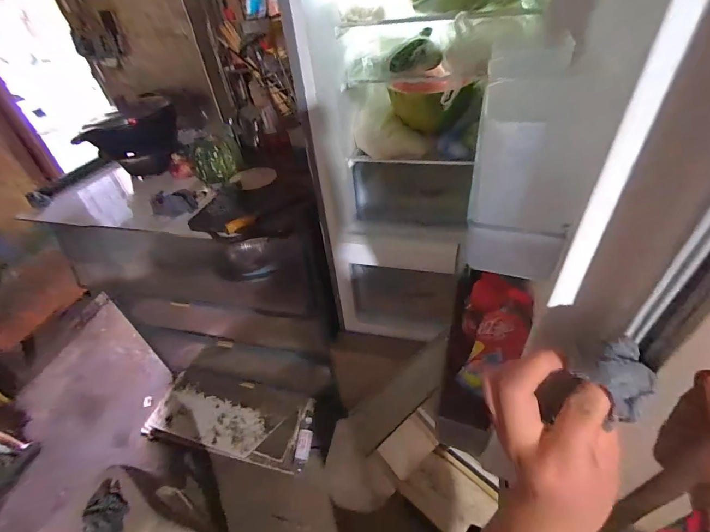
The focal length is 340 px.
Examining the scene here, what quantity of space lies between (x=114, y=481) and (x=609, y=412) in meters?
1.52

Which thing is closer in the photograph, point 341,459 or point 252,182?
point 252,182

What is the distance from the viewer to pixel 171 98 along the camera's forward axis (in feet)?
4.60

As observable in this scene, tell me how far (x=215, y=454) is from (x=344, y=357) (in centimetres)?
90.3

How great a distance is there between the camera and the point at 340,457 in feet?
4.53

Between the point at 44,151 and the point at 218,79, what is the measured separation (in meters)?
1.58

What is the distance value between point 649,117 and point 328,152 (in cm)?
70.5

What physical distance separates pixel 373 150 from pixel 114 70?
1205 millimetres

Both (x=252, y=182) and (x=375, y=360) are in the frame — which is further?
(x=375, y=360)

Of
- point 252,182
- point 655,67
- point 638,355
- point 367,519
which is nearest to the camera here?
point 655,67

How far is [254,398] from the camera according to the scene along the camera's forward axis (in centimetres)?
180.4

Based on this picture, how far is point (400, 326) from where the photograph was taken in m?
1.26

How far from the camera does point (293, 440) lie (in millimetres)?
1591

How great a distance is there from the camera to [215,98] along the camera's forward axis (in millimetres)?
1367

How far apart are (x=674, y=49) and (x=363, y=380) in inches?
51.17

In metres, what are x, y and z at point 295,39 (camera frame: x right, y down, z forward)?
(-0.114, -0.434, 0.655)

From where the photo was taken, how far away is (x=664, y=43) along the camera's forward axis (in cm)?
14.4

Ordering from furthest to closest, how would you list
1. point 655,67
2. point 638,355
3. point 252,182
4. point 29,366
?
1. point 29,366
2. point 252,182
3. point 638,355
4. point 655,67

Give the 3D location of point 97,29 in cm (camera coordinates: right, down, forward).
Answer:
(-94.9, -87.3, 126.3)

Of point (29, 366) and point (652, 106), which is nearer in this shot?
point (652, 106)

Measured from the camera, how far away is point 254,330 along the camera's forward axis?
6.721 ft

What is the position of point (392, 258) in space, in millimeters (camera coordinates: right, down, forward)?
(105, -22, 959)

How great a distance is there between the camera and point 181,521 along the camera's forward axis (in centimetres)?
123.5
